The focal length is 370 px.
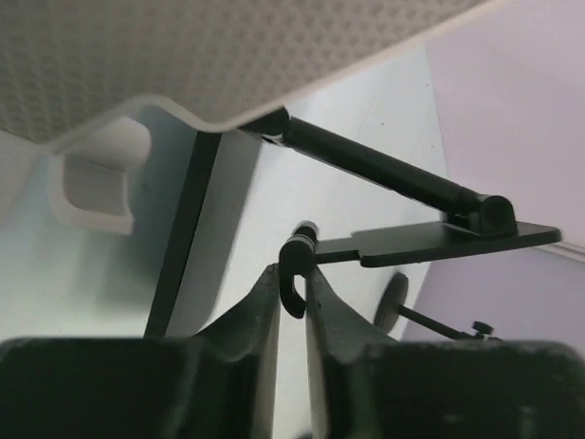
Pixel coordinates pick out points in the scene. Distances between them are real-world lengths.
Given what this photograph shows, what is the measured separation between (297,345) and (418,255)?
24.6cm

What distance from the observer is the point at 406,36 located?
2.45 inches

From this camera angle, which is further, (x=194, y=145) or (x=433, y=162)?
(x=433, y=162)

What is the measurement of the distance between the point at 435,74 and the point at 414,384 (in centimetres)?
45.0

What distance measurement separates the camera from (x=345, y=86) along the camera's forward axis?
0.259 meters

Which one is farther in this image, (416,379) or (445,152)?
(445,152)

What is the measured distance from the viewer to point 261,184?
214mm

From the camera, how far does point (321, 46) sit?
0.062 m

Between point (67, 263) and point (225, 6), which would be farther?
point (67, 263)

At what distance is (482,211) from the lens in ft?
0.393

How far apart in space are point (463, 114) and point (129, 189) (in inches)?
17.98

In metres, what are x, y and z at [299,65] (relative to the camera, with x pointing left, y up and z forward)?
(-0.001, 0.027, 0.065)

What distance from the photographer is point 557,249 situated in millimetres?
840

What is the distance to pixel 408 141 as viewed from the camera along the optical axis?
428mm

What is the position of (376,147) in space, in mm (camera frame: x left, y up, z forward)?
(-80, 69, 352)

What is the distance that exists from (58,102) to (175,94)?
0.065 feet

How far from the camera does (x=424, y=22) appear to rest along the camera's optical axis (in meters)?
0.060

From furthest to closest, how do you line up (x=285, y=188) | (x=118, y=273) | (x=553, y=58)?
(x=553, y=58) > (x=285, y=188) > (x=118, y=273)

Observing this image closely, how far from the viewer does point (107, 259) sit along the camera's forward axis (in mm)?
144

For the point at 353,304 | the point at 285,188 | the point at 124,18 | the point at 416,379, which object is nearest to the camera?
the point at 416,379

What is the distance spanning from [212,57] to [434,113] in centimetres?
48.3

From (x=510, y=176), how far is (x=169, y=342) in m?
0.697

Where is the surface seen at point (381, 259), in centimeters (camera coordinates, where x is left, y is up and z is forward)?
(-3.0, -1.3, 12.5)
